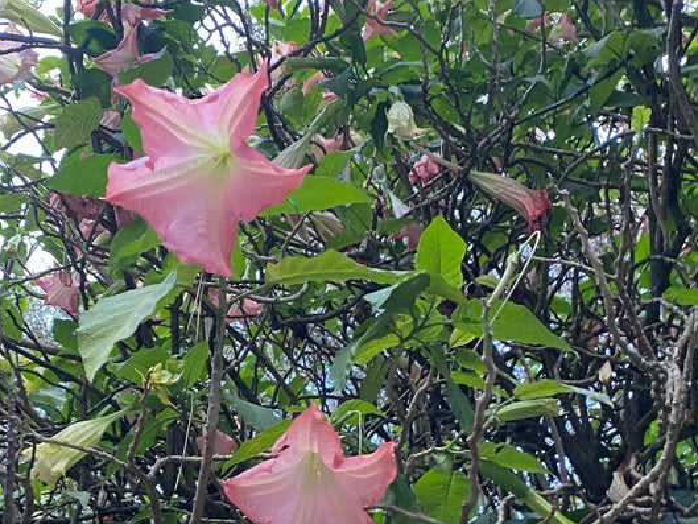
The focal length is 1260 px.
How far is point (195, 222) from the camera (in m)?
0.912
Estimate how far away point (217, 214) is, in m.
0.914
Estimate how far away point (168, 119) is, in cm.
93.1
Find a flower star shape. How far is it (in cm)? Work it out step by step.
Location: (199, 169)
Endpoints: (199, 98), (199, 264)
Span in pixels = 264 - 98 = 166 px
True span ≈ 12.2 cm
Distance = focal length * true span / span in pixels = 1260 * 12.2 / 166 = 92.6 cm
